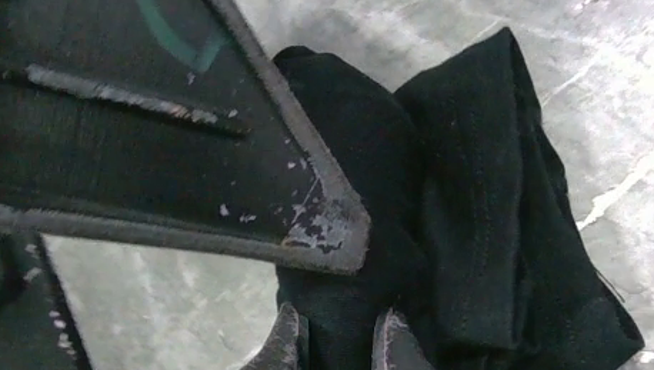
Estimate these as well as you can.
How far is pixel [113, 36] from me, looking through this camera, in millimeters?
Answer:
112 mm or so.
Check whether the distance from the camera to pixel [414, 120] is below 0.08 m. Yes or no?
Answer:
No.
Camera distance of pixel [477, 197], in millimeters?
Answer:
That's 153 mm.
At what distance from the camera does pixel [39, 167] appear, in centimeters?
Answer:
Maybe 11.0 cm.
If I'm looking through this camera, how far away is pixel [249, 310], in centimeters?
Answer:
It's about 20.4 cm away.
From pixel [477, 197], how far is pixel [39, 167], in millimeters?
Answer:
About 96 mm.
